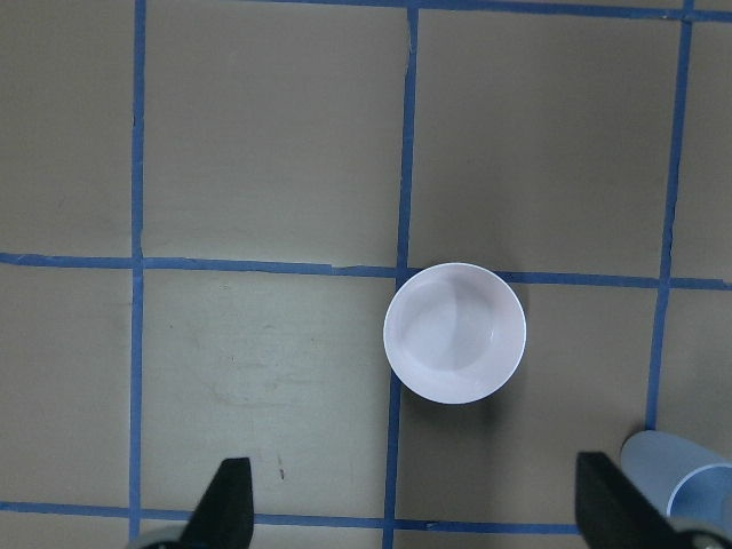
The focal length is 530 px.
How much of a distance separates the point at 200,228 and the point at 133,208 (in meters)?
0.063

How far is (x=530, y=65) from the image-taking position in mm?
471

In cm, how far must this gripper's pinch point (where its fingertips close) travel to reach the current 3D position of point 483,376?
32.0

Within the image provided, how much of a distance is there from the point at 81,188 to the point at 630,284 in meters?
0.507

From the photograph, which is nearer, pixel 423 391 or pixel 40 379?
pixel 423 391

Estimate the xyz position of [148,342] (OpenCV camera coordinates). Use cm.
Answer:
(-20.4, 6.1, 48.9)

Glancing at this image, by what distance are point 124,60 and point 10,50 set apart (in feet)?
0.333

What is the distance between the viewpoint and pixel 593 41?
0.470m

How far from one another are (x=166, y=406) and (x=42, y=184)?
0.756 feet

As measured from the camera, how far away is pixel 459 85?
0.472 m

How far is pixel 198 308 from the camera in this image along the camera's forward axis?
19.18 inches

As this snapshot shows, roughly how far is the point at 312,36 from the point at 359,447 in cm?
37.7

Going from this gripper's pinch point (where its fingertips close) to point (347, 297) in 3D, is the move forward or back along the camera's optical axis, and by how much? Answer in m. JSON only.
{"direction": "forward", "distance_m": 0.327}

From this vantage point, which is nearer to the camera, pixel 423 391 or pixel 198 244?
pixel 423 391

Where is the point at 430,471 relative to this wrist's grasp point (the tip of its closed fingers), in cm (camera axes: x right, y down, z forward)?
(4.6, 12.6, 33.9)

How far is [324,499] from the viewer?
0.501m

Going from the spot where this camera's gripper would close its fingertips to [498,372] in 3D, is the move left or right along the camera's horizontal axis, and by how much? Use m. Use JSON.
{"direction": "right", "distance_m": 0.099}

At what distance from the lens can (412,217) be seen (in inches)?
18.96

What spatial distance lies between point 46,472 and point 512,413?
0.443m

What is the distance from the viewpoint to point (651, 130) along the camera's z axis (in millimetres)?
476

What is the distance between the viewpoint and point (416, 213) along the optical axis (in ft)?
1.579

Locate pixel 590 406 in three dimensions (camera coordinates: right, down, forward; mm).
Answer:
(207, 121, 495)

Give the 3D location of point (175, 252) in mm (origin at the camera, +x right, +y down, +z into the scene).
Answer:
(-176, -22, 483)

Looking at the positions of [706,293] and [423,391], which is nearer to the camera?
[423,391]

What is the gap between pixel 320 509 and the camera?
502 mm
